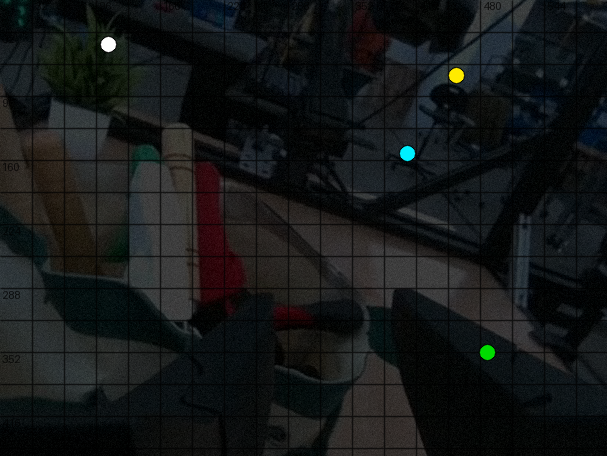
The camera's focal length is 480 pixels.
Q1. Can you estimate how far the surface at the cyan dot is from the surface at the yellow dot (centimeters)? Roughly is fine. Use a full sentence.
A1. From the surface at the yellow dot to the surface at the cyan dot it is 98 centimeters.

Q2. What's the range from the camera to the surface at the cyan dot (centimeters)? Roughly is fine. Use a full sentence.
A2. The surface at the cyan dot is at a depth of 491 centimeters.

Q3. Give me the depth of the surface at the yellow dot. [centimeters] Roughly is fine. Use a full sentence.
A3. Judging by eye, the surface at the yellow dot is 499 centimeters from the camera.

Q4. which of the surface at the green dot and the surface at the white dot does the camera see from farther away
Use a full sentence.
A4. Checking the surface at the green dot against the surface at the white dot, the farther from the camera turns out to be the surface at the white dot.

